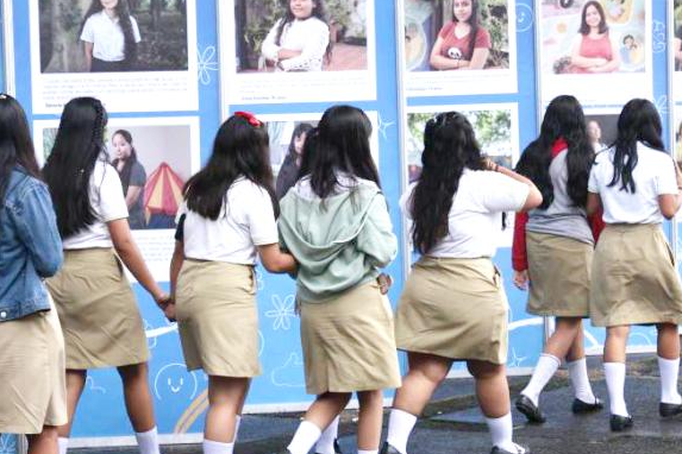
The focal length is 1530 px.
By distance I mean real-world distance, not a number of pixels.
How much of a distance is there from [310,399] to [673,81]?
13.5 feet

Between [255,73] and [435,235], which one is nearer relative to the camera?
[435,235]

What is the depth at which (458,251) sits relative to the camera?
7.00 metres

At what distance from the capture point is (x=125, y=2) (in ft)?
26.6

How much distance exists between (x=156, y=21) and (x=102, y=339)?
208 cm

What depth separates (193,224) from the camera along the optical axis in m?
6.46

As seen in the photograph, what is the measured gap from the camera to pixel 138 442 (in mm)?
7204

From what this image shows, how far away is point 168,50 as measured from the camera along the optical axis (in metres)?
8.18

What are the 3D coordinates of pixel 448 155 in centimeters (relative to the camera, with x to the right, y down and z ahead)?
(49, -33, 696)

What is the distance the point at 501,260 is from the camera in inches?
410

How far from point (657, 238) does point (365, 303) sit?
2434 mm

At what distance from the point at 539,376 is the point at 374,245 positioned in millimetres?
2379

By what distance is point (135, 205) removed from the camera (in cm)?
822

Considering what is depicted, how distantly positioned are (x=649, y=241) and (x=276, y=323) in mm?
2182

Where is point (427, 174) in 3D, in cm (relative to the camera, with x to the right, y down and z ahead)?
(40, -24, 704)

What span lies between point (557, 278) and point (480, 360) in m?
1.85

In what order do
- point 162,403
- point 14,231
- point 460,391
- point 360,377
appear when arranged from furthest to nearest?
1. point 460,391
2. point 162,403
3. point 360,377
4. point 14,231

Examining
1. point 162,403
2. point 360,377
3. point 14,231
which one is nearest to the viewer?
point 14,231

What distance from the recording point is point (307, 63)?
8.89 m

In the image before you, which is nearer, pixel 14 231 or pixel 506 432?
pixel 14 231

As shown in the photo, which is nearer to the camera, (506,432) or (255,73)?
(506,432)

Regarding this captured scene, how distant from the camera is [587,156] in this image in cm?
865

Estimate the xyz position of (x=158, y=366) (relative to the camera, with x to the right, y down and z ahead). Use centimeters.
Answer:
(-99, 76, 830)
